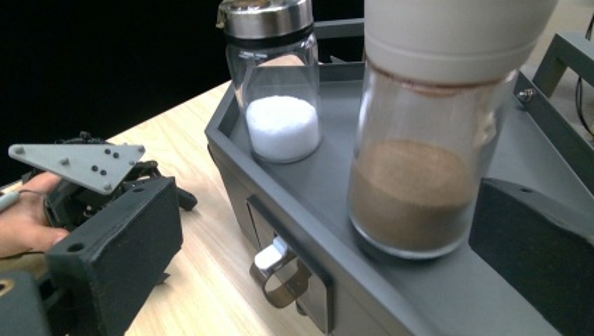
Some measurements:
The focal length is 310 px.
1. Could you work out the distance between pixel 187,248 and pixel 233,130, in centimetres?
12.4 cm
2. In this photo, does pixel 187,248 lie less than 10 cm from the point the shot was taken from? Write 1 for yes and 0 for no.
0
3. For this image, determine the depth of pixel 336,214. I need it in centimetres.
18.6 cm
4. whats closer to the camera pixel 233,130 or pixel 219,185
pixel 233,130
